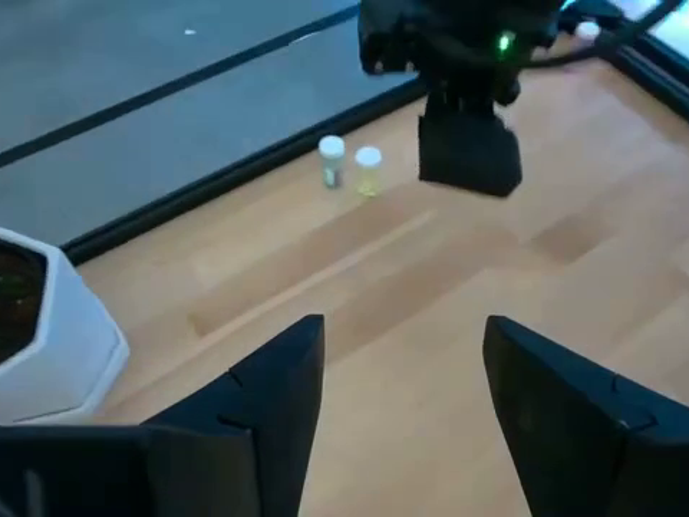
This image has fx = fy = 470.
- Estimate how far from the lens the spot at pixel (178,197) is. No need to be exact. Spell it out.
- fifty-three centimetres
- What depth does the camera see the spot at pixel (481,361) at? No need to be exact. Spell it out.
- forty-four centimetres
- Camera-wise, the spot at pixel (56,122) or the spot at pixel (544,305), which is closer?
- the spot at pixel (544,305)
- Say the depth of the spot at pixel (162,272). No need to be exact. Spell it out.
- fifty centimetres
